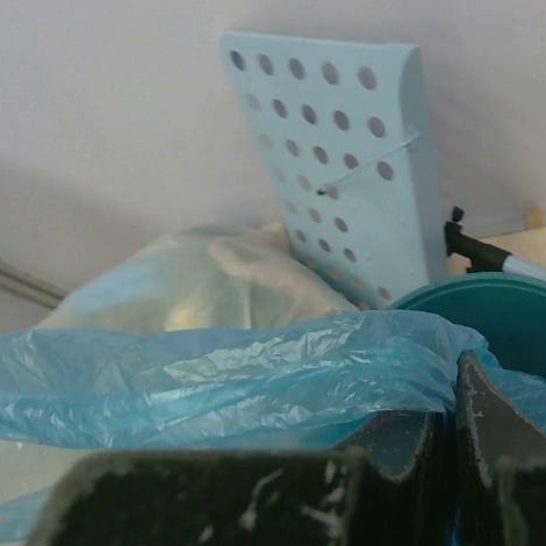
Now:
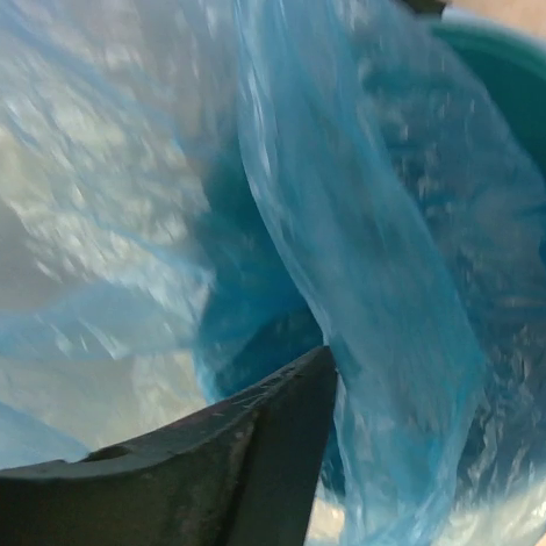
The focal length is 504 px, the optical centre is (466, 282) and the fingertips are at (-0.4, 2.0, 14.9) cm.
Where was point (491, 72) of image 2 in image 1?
[541, 308]
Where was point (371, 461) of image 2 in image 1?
out of view
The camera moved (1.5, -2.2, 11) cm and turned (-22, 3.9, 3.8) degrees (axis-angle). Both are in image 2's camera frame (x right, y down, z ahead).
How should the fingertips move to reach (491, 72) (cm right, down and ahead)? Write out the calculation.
Match in image 1: (541, 308)
Lens distortion: small
Corrected for the turn = (541, 308) rotated by (22, -3.9, -3.8) degrees = (504, 104)
Shift in y = 104 - 72 = 32 px
Pixels from centre = 104 - 282 = -178 px
Depth = (focal length × move down - pixels from centre × move ahead) / shift = (504 × (-2.2) - (-178) × 11) / 32 = (-1108.8 - (-1958)) / 32 = 849.2 / 32 = 26.5 cm
Right of the camera = (x - centre x) × depth / focal length = (491 - 466) × 26.5 / 504 = 1.3 cm
Down from the camera = (y - centre y) × depth / focal length = (72 - 282) × 26.5 / 504 = -11.0 cm
From the fingertips = (right, down, depth) - fingertips = (1.3, -11.0, 26.5) - (-0.4, 2.0, 14.9) = (1.7, -13.0, 11.6) cm
Between the fingers? no
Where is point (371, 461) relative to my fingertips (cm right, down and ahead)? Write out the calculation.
Match in image 1: out of view, so can't triangulate
Depth ≈ 15.4 cm
Right of the camera = (x - centre x) × depth / focal length = (371 - 466) × 15.4 / 504 = -2.9 cm
Down from the camera = (y - centre y) × depth / focal length = (461 - 282) × 15.4 / 504 = 5.5 cm
From the fingertips = (right, down, depth) - fingertips = (-2.9, 5.5, 15.4) - (-0.4, 2.0, 14.9) = (-2.5, 3.5, 0.5) cm
Between the fingers? no
